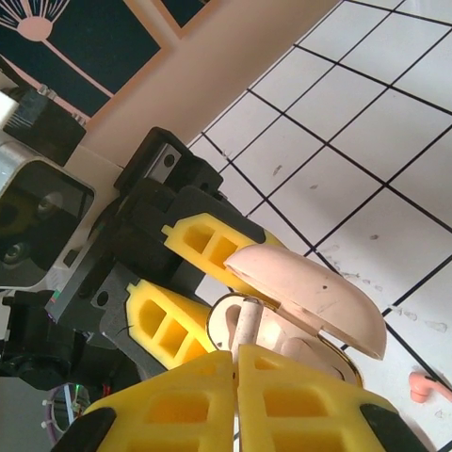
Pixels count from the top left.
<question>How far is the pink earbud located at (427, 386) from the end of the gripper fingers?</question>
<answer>~25.1cm</answer>
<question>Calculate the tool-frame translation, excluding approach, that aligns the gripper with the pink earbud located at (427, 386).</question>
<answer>right: 14.8cm, down: 15.7cm</answer>
